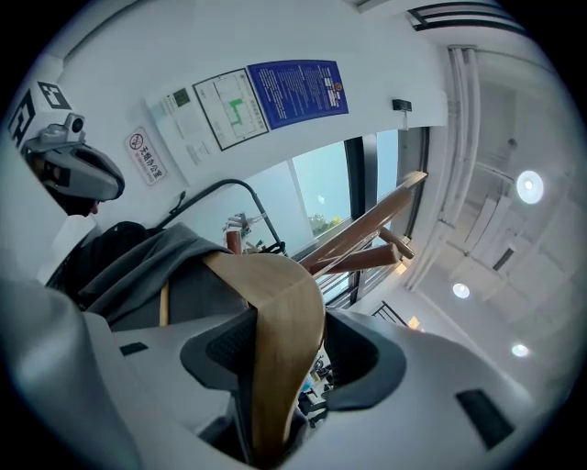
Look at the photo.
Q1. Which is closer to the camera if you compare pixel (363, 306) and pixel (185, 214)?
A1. pixel (185, 214)

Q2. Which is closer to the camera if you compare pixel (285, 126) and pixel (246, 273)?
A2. pixel (246, 273)

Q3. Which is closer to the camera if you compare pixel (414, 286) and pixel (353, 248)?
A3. pixel (353, 248)

